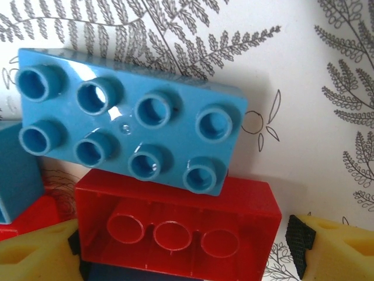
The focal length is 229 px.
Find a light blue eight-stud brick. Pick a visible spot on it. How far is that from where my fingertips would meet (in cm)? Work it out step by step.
Where the fingertips would meet: pixel (191, 227), depth ≈ 9.3 cm
Light blue eight-stud brick: pixel (131, 120), depth ≈ 6.5 cm
Ahead = object depth − fingertip depth = 6.5 − 9.3 = -2.8 cm
Right of the fingertips ≈ -1.7 cm
Down from the fingertips ≈ -4.1 cm
Distance = √(ahead² + right² + down²) = √((-2.8)² + (-1.7)² + (-4.1)²) = 5.2 cm
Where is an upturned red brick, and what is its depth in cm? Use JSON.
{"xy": [175, 205], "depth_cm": 7.5}
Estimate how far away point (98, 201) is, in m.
0.077
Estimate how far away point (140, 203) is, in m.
0.076
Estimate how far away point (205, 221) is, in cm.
7.5
